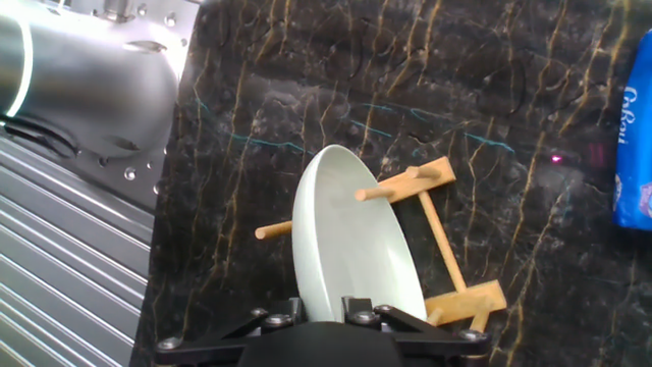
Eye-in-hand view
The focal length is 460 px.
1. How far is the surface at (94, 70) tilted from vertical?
About 5°.
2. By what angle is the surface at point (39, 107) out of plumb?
About 3°.
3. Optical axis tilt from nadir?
About 22°.
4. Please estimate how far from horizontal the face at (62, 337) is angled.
About 1°.
